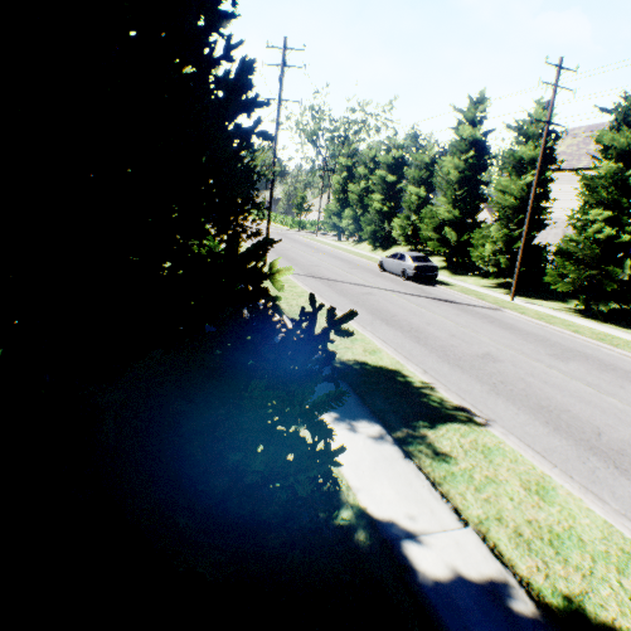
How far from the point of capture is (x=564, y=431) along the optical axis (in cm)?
790

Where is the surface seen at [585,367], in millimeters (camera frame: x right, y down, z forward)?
(7865, 1470, 11902)

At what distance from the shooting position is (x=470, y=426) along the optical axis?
7431 mm

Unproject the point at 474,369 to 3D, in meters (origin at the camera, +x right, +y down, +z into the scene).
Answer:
(4.13, 1.38, 10.63)

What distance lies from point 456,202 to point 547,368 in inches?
775

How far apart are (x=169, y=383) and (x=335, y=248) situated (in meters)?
36.9

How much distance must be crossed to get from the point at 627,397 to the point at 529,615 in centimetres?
819

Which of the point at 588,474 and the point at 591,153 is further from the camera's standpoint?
the point at 591,153

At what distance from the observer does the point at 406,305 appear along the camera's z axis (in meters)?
17.4

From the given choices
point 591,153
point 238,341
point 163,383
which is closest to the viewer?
point 163,383

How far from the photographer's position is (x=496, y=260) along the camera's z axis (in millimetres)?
24196

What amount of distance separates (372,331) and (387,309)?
3.59 m

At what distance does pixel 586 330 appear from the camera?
53.2 feet

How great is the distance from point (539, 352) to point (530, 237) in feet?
41.2

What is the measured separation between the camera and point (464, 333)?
1405 centimetres

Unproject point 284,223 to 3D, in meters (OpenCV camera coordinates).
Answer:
(-5.52, -16.35, 70.00)

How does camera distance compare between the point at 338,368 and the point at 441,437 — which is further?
the point at 338,368

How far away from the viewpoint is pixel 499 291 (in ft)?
79.3

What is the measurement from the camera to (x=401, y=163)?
1469 inches

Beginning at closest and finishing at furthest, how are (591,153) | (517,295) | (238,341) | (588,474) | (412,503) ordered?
(238,341) < (412,503) < (588,474) < (517,295) < (591,153)

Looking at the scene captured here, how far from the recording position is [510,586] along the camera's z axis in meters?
4.31

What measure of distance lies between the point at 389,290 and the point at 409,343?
865 cm

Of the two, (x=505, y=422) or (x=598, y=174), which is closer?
(x=505, y=422)
